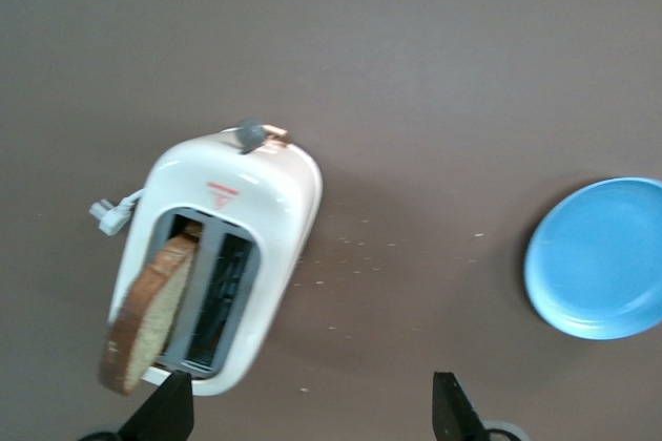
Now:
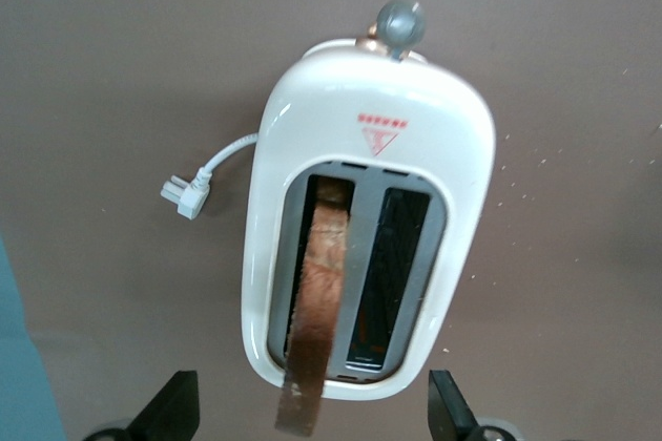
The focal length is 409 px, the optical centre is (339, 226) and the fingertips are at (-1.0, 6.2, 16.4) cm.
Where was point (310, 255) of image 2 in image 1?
[151, 263]
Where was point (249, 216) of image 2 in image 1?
[129, 234]
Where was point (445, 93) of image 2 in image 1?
[267, 179]
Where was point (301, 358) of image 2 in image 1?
[119, 324]
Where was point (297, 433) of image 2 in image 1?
[113, 385]
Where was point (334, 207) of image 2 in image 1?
[190, 239]
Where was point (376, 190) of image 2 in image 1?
[217, 233]
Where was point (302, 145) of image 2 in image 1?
[169, 193]
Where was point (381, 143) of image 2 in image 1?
[221, 202]
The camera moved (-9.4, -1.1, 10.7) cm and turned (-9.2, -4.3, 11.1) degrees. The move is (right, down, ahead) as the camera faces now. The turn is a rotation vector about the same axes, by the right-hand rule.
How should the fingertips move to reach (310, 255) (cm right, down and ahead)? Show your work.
Match in image 1: (151, 263)
Lens distortion: small
Without the rotation = (151, 263) rotated by (9.2, 4.3, -11.1) degrees = (192, 229)
Parallax in x = 192 − 310 = -118 px
Pixels from centre = 192 − 339 = -147 px
Depth = (focal length × move right − pixels from centre × move ahead) / parallax = (409 × (-9.4) − (-147) × 10.7) / (-118) = (-3844.6 − (-1572.9)) / (-118) = -2271.7 / (-118) = 19.3 cm
Right of the camera = (x − centre x) × depth / focal length = (310 − 339) × 19.3 / 409 = -1.4 cm
Down from the camera = (y − centre y) × depth / focal length = (255 − 226) × 19.3 / 409 = 1.4 cm
From the fingertips = (right, down, depth) − fingertips = (-1.4, 1.4, 19.3) − (-1.0, 6.2, 16.4) = (-0.4, -4.8, 2.9) cm
Between the fingers? no
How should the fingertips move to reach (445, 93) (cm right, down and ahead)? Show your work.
Match in image 1: (267, 179)
Lens distortion: small
Without the rotation = (267, 179) rotated by (9.2, 4.3, -11.1) degrees = (282, 124)
Parallax in x = 282 − 445 = -163 px
Pixels from centre = 282 − 339 = -57 px
Depth = (focal length × move right − pixels from centre × move ahead) / parallax = (409 × (-9.4) − (-57) × 10.7) / (-163) = (-3844.6 − (-609.9)) / (-163) = -3234.7 / (-163) = 19.8 cm
Right of the camera = (x − centre x) × depth / focal length = (445 − 339) × 19.8 / 409 = 5.1 cm
Down from the camera = (y − centre y) × depth / focal length = (93 − 226) × 19.8 / 409 = -6.4 cm
From the fingertips = (right, down, depth) − fingertips = (5.1, -6.4, 19.8) − (-1.0, 6.2, 16.4) = (6.1, -12.6, 3.4) cm
Between the fingers? no
